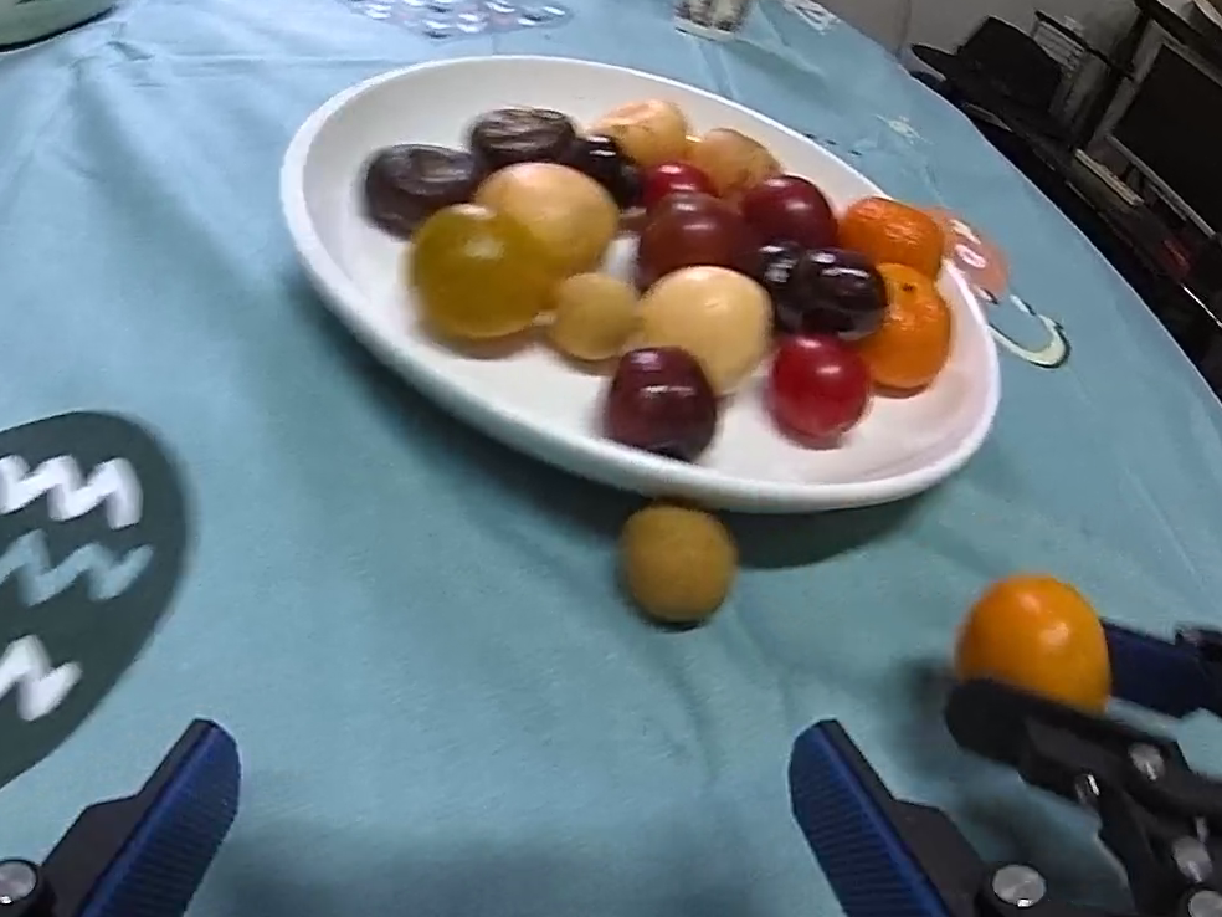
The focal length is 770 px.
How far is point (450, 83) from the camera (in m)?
0.28
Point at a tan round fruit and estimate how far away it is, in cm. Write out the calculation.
Location: (681, 561)
Opposite edges: (678, 507), (678, 624)
Size in pixels = 624 - 507 = 117 px
Physical size ≈ 2.7 cm
Distance = focal length * physical size / size in pixels = 770 * 2.7 / 117 = 17.8 cm
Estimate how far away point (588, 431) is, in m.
0.20
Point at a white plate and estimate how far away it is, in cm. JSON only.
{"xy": [335, 139], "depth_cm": 23.7}
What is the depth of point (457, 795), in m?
0.14
